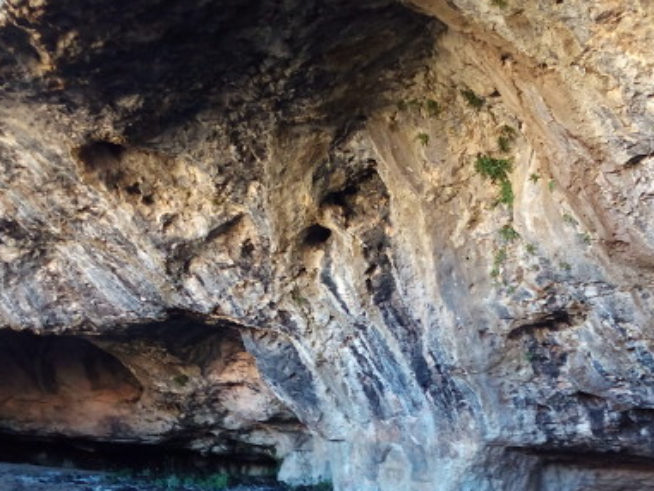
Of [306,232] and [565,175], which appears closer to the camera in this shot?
[565,175]

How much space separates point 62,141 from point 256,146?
4.91 ft

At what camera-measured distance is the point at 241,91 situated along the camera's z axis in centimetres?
724

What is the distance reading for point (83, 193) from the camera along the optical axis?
336 inches

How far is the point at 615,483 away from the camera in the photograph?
797 cm

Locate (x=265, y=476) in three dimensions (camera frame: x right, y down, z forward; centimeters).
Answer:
(-78, 292, 1272)

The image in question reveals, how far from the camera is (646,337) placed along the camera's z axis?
658 cm

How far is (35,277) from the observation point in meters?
10.0

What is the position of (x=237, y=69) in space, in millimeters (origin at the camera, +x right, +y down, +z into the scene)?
(-593, -1175, 7030)

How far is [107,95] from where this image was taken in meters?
7.27

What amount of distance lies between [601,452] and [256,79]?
381 centimetres

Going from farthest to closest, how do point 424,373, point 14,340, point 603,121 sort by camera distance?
1. point 14,340
2. point 424,373
3. point 603,121

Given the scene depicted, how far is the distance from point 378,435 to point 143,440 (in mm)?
5001

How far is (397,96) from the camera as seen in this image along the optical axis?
7.31 m

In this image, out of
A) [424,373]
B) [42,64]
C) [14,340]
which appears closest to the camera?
[42,64]

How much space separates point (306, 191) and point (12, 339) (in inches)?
236

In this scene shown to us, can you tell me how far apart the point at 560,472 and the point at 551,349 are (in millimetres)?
1502

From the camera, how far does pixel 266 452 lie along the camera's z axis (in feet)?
41.1

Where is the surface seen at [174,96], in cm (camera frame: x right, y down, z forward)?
(-106, -102, 729)

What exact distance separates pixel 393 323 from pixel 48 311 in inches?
156

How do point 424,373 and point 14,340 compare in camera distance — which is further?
point 14,340

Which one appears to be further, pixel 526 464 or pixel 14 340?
pixel 14 340

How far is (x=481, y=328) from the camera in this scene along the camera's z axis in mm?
7520
